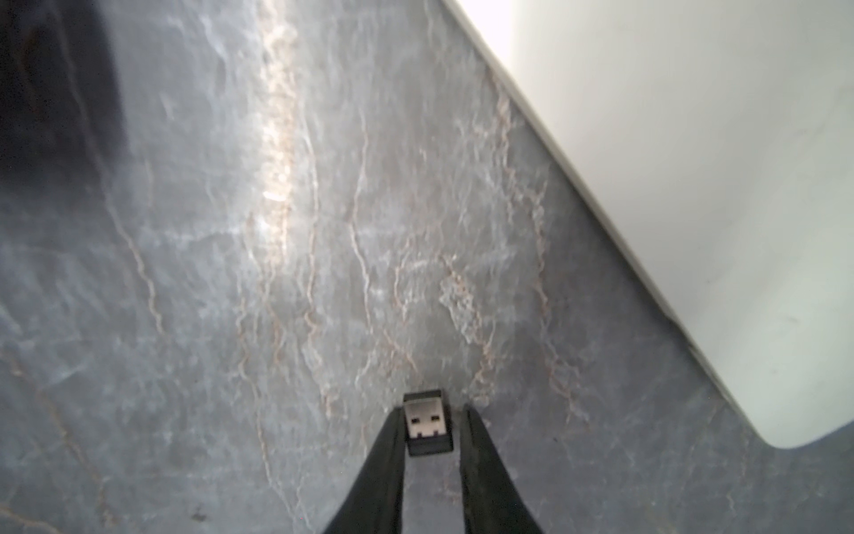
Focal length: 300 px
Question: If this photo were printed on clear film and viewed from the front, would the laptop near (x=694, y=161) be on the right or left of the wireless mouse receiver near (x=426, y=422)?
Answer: right

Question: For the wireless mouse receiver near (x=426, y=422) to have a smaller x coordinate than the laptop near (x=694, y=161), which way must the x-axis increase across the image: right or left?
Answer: right

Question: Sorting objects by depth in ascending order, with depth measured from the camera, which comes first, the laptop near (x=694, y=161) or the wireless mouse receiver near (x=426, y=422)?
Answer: the laptop

